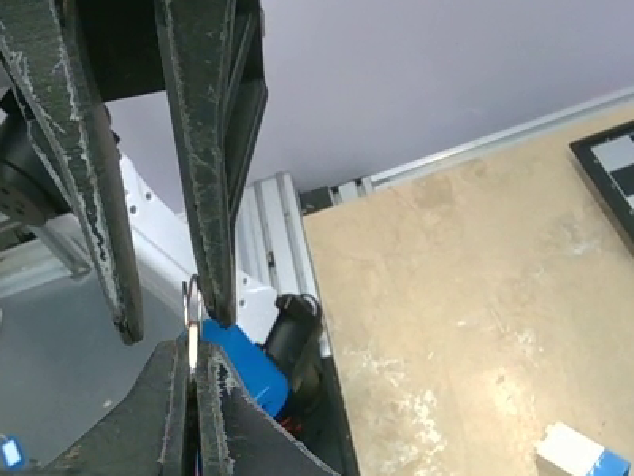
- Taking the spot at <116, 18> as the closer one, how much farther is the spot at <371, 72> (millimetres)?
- Around 616 mm
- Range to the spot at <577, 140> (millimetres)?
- Around 784 mm
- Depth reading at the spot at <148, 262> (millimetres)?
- Around 498 mm
